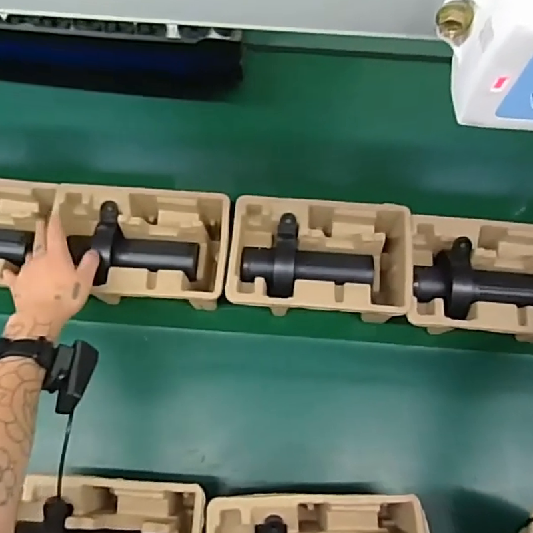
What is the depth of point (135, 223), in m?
0.63
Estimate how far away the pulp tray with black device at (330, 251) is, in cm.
68.3
